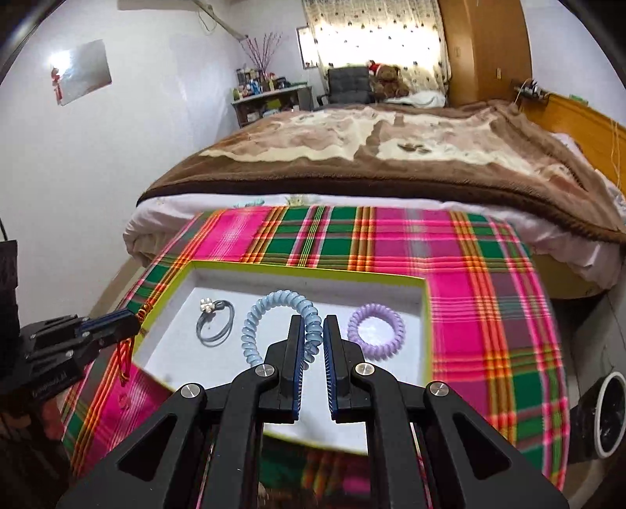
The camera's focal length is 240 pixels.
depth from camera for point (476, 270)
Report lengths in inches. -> Looks like 9.2in.
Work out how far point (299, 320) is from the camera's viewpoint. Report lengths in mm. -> 114mm, roughly.
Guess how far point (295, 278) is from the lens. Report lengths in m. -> Depth: 0.251m.
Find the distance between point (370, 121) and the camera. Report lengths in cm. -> Close to 107.0cm.
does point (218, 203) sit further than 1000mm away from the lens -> No.
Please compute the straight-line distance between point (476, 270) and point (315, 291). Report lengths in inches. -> About 7.4in apart.
